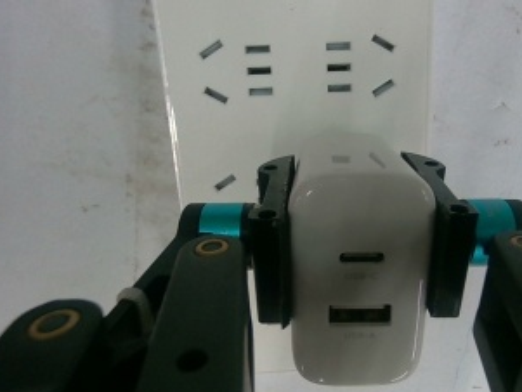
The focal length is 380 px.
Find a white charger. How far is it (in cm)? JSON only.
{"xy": [361, 200], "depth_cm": 8.4}
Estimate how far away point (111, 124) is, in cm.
14.5
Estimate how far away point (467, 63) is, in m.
0.148
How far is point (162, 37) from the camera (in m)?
0.113
